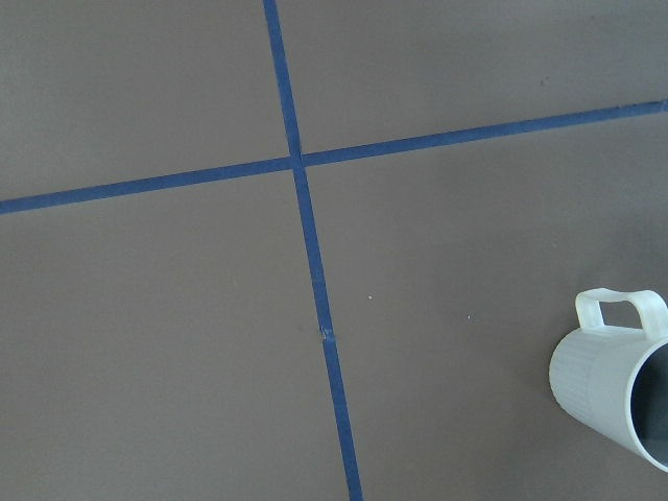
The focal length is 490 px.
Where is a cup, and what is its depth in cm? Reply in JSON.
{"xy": [609, 370], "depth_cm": 31.1}
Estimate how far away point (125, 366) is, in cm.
35.7
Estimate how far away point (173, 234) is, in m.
0.364
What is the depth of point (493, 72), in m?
0.389
